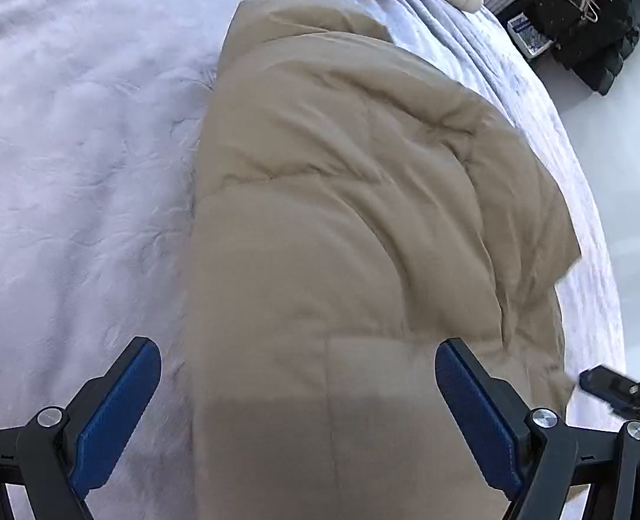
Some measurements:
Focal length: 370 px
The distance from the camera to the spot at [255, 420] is 14 cm.
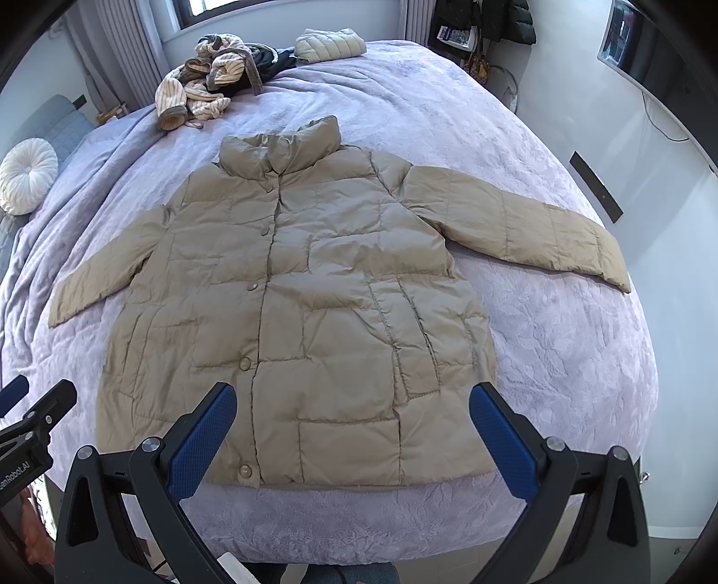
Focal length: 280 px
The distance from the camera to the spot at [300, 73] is 64 cm.
